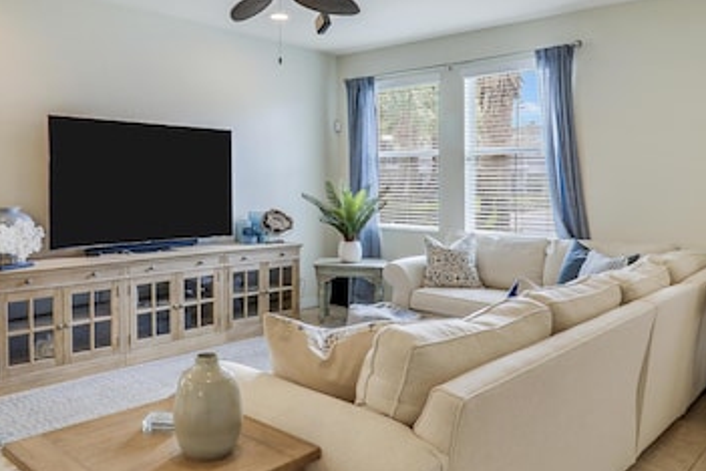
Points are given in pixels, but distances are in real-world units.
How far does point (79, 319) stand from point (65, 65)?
1.88m

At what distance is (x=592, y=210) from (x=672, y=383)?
1.93 metres

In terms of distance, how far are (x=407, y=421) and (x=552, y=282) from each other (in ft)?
11.2

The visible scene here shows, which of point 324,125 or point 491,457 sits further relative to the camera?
point 324,125

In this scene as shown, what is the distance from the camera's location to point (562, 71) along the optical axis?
4.98 m

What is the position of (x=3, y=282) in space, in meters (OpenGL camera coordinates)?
(-2.16, -0.29, -3.53)

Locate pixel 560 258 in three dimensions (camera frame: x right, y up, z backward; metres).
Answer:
(1.56, -0.16, -4.87)

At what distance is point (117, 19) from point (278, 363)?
3682 millimetres

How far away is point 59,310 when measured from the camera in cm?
382

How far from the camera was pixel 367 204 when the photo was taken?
5.96 meters

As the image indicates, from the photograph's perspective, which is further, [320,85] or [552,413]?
[320,85]

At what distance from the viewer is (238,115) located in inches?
216

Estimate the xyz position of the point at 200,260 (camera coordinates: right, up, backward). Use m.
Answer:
(-1.22, -0.19, -4.67)

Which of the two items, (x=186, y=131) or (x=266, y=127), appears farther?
(x=266, y=127)

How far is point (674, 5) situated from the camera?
14.9 ft

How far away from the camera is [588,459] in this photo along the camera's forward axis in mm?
2459

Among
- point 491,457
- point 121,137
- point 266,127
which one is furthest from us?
point 266,127

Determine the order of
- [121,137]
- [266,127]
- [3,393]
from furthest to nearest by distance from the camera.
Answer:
[266,127] → [121,137] → [3,393]

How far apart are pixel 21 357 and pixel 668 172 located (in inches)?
184

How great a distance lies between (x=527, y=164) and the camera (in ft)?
17.7

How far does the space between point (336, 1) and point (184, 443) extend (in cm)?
264

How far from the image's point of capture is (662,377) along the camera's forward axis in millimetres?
3184

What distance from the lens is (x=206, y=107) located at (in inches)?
205
